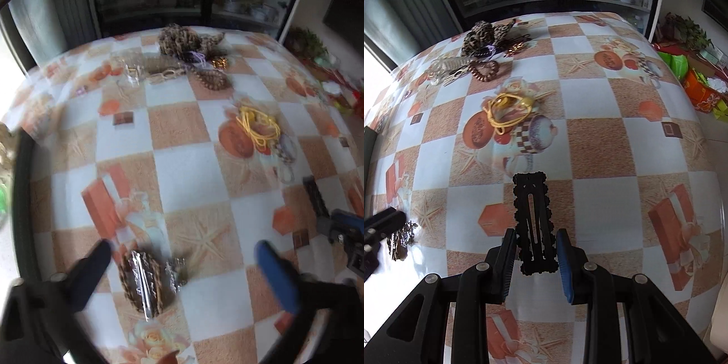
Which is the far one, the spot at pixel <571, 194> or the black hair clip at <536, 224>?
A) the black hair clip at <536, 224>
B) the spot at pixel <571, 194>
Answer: B
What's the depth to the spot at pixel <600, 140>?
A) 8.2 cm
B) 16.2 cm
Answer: B
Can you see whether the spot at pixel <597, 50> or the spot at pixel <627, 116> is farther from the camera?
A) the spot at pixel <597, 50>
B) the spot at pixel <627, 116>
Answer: A
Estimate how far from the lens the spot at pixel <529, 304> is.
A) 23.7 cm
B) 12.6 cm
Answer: B
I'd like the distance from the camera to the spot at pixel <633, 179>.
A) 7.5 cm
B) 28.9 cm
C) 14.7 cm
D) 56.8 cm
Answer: C
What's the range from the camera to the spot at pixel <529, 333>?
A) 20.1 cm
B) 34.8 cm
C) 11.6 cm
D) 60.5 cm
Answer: C
